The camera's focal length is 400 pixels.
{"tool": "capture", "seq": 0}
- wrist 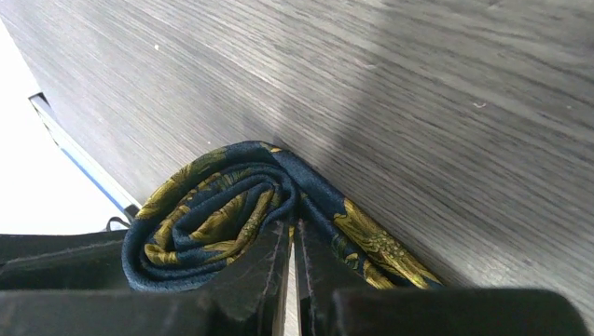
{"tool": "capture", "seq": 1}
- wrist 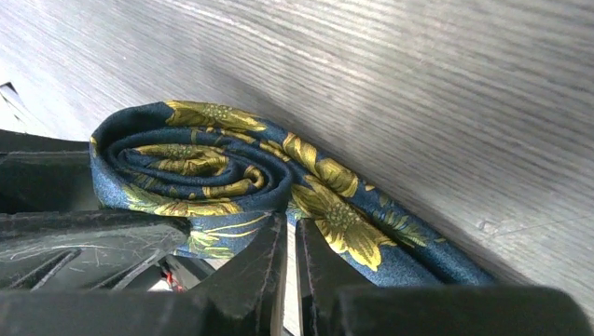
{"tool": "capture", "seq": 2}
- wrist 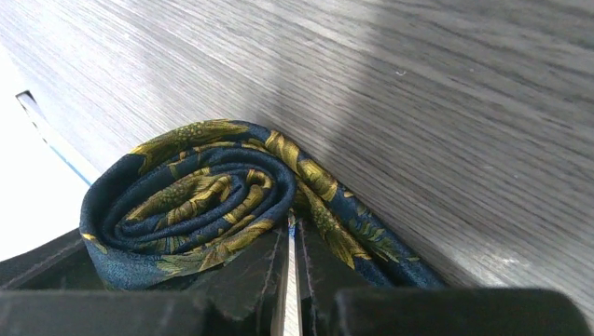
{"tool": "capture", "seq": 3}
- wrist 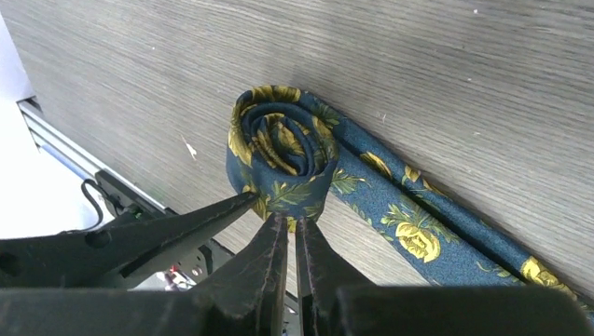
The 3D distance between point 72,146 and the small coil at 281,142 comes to 0.43 meters.
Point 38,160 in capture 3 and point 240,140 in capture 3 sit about 0.59 meters from each other.
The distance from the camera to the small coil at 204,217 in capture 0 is 0.13 meters.
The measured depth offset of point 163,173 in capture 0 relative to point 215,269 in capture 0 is 0.14 meters.
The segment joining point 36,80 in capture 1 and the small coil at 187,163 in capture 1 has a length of 0.30 meters.
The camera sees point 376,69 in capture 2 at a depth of 0.09 meters.
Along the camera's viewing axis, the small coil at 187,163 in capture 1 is 0.14 meters out.
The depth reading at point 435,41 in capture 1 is 0.09 meters.
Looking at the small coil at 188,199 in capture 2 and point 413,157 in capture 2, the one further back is the small coil at 188,199 in capture 2.
